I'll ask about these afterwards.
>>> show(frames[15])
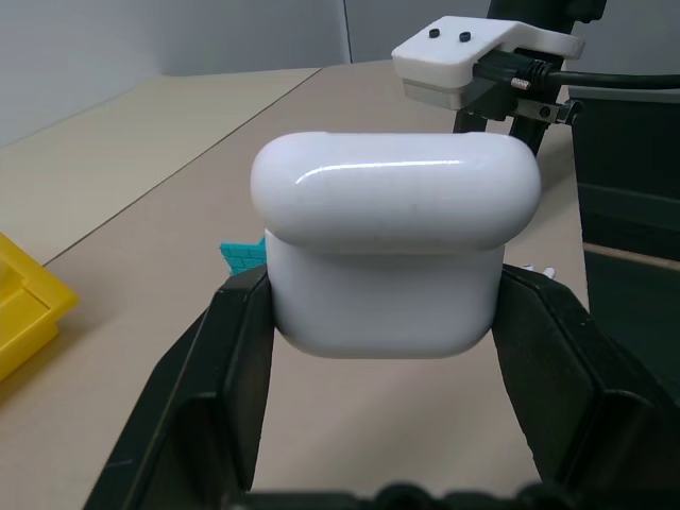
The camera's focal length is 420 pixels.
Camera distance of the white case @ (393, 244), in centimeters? 7.1cm
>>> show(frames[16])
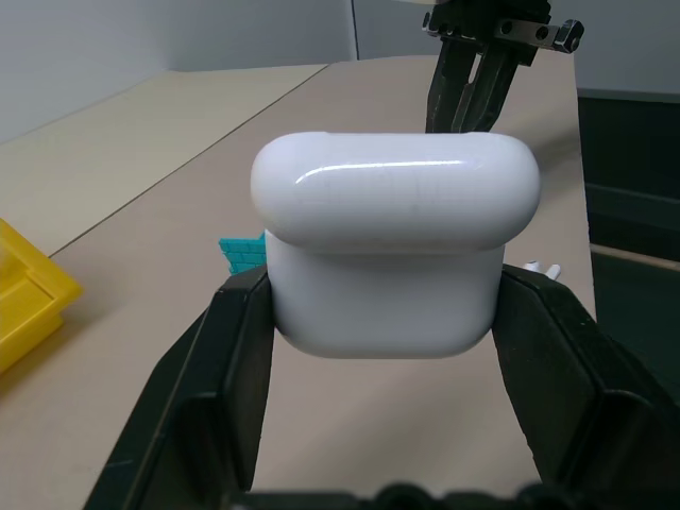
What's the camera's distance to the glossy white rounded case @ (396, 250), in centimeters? 7.3cm
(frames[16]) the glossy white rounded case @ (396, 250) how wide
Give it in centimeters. 4.5cm
